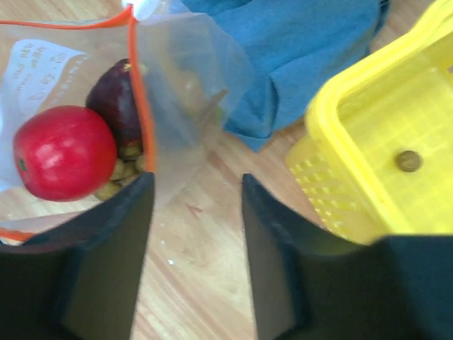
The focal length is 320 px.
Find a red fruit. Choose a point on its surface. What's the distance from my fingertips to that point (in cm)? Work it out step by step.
Where the fingertips would meet: pixel (196, 181), depth ≈ 14.9 cm
Red fruit: pixel (65, 153), depth ≈ 23.6 cm
Ahead = object depth − fingertip depth = 23.6 − 14.9 = 8.7 cm
Right of the fingertips ≈ -10.1 cm
Down from the fingertips ≈ -0.9 cm
Straight-line distance = √(ahead² + right² + down²) = √(8.7² + (-10.1)² + (-0.9)²) = 13.4 cm
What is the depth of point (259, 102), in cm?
38.8
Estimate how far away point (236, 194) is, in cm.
41.6
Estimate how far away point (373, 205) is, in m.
0.180
